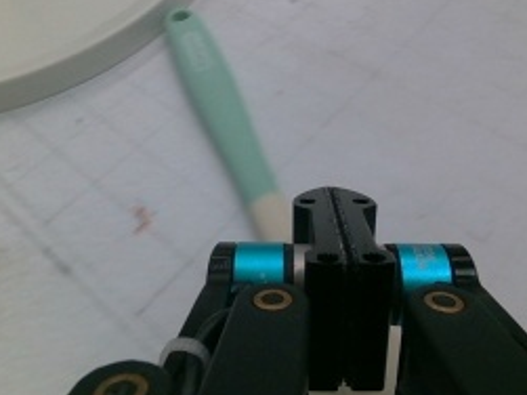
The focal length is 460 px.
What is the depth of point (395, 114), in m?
0.158
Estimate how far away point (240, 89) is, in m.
0.170
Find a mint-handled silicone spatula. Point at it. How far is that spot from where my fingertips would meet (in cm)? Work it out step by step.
Where the fingertips would meet: pixel (327, 230), depth ≈ 11.2 cm
Mint-handled silicone spatula: pixel (206, 76), depth ≈ 17.2 cm
Forward = object depth - fingertip depth = 17.2 - 11.2 = 6.0 cm
Right of the fingertips ≈ -4.0 cm
Down from the fingertips ≈ -5.5 cm
Total distance = √(forward² + right² + down²) = √(6.0² + (-4.0)² + (-5.5)²) = 9.1 cm
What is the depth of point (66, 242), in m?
0.140
